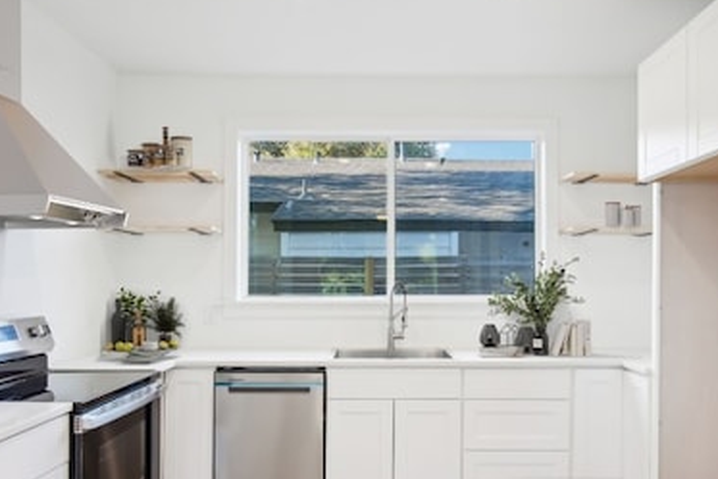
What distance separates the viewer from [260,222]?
4500mm

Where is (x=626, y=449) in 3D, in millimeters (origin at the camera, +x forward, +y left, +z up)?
(3569, -1432, -1123)

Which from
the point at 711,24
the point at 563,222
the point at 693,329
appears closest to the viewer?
the point at 711,24

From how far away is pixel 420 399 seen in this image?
3655 millimetres

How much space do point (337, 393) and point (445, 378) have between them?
59 centimetres

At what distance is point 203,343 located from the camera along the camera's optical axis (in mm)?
4269

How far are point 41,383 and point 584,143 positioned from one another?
3.33m

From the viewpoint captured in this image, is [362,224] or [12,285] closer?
[12,285]

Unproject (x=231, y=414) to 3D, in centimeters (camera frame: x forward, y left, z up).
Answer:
(360, 67, -93)

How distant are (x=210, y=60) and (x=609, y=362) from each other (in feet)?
9.26

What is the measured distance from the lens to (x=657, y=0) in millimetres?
3208

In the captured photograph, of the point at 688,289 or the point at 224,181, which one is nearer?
the point at 688,289

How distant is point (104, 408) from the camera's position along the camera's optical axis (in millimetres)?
2611

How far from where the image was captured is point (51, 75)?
3514 mm

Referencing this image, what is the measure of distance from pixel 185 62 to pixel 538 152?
2.23 metres

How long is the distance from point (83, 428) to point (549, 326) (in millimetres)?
2805

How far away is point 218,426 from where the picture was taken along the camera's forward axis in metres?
3.61

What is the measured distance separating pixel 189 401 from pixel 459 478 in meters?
1.51

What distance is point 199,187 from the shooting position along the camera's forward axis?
4.35 m

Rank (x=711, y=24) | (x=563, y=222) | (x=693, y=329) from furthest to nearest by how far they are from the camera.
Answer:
1. (x=563, y=222)
2. (x=693, y=329)
3. (x=711, y=24)

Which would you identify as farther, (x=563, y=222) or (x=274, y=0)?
(x=563, y=222)

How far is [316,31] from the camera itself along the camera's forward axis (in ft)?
11.9

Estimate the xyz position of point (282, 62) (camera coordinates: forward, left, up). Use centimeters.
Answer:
(410, 44, 102)
